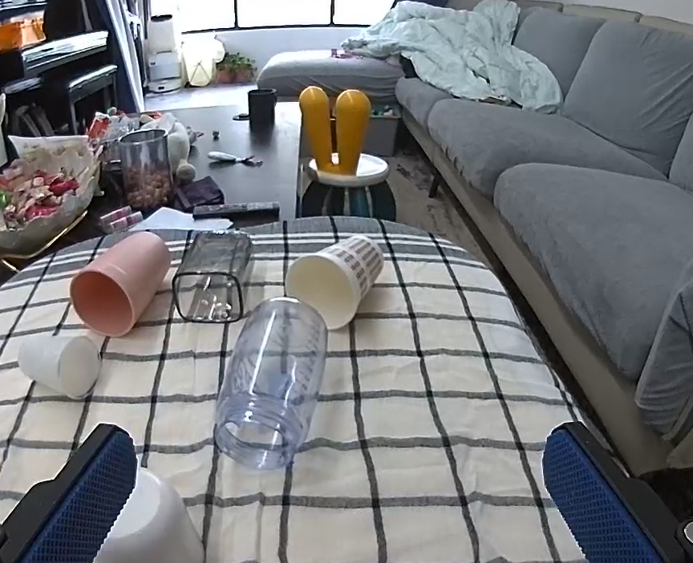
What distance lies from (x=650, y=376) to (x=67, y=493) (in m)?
0.71

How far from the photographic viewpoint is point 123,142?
84.1 centimetres

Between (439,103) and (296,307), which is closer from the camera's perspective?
(296,307)

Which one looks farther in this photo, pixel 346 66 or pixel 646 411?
pixel 346 66

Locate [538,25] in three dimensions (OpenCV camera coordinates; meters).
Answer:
(0.971, -1.293, 2.125)

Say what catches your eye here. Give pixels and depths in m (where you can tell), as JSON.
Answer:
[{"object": "cream striped cup", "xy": [335, 277], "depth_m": 0.435}, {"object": "clear plastic tumbler", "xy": [272, 381]}, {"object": "dark clear square cup", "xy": [213, 274]}, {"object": "small white cup", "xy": [61, 364], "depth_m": 0.342}, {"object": "pink cup", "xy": [119, 281], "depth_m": 0.409}]

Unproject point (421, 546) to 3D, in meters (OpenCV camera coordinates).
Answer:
(0.047, 0.165, 0.275)

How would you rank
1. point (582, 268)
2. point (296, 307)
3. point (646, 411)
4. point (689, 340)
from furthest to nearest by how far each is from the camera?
1. point (582, 268)
2. point (646, 411)
3. point (689, 340)
4. point (296, 307)

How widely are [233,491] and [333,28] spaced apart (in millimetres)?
4705

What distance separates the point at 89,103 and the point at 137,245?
2.73m

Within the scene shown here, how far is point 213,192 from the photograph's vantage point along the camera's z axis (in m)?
0.93

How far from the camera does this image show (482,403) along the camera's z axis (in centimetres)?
38.1

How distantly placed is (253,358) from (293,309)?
0.05 metres

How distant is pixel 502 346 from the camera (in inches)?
17.37

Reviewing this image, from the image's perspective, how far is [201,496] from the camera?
0.985 ft

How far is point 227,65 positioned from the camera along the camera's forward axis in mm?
4309

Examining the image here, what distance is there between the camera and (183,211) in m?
0.88

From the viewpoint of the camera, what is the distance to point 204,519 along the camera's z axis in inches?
11.23
